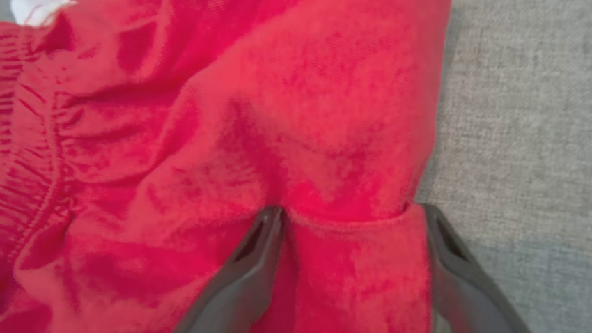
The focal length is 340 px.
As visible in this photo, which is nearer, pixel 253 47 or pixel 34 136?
pixel 253 47

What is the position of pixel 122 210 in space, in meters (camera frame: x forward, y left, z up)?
(0.121, 0.058, -0.015)

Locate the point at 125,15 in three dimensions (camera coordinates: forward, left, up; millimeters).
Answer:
(114, 52, 46)

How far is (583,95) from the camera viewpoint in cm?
8.3

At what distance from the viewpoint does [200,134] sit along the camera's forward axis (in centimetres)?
9.8

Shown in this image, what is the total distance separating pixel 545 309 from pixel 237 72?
9.8 centimetres

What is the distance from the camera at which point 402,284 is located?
8.6 centimetres

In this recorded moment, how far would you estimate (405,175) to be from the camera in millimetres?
84

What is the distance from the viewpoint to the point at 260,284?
8.2cm

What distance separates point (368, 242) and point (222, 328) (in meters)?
0.040

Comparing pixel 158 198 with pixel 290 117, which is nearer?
pixel 290 117

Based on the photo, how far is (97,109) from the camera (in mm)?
116

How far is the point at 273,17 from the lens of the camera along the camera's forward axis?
0.310 ft

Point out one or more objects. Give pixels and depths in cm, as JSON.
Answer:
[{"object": "red shorts", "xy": [322, 98], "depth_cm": 8.5}]

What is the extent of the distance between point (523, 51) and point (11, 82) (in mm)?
158

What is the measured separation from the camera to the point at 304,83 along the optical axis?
0.086 meters

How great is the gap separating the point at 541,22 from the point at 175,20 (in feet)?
0.339
